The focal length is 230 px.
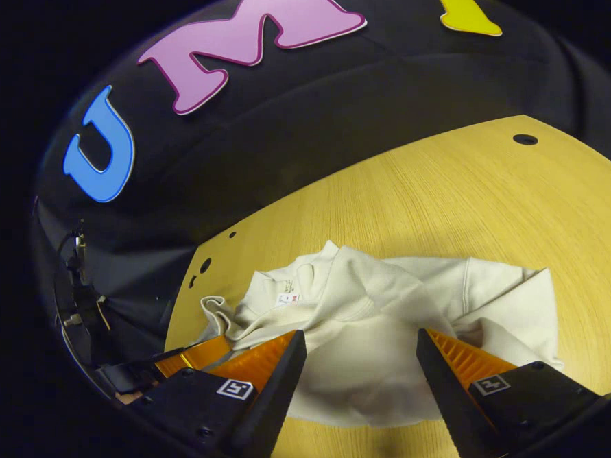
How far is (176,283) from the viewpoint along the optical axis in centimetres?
61.4

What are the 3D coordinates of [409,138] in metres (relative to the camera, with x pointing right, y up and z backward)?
(0.222, 0.238, -0.420)

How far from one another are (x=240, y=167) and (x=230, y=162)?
0.083 ft

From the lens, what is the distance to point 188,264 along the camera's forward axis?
0.655 meters

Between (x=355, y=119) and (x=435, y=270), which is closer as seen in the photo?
(x=435, y=270)

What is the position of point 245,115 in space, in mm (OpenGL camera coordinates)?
(-117, 222, -328)

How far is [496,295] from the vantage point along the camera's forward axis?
131mm

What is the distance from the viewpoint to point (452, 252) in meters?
0.216

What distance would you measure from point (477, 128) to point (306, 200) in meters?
0.460

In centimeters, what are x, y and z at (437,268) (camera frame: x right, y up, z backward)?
(13.9, -4.7, -19.9)

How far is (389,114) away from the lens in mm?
364

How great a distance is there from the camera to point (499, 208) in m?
0.206

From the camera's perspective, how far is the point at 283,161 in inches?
17.11

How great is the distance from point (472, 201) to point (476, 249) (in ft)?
0.304

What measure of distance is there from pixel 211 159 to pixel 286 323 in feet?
1.186

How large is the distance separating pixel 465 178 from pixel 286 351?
0.361 metres

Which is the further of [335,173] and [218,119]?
[335,173]

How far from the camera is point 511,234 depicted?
0.174m

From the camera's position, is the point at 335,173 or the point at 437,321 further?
the point at 335,173

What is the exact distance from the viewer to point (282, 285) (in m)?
0.332

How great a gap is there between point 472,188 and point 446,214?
0.073 m

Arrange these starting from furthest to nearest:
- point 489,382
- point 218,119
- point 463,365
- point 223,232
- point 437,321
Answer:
point 223,232 → point 218,119 → point 437,321 → point 463,365 → point 489,382

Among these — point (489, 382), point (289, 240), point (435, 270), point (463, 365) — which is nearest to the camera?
point (489, 382)
